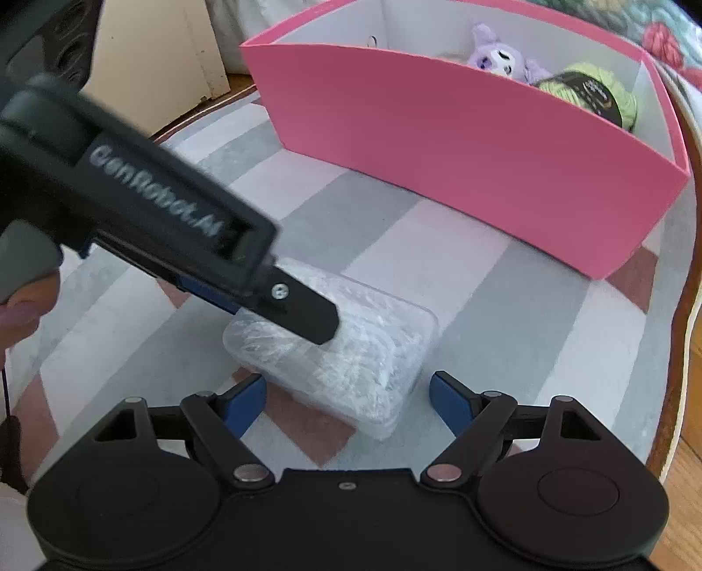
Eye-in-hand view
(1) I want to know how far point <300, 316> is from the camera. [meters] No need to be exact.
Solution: 0.12 m
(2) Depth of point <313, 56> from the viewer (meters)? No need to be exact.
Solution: 0.16 m
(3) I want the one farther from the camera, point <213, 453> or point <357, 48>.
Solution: Point <357, 48>
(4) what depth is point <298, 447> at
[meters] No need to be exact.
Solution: 0.15 m
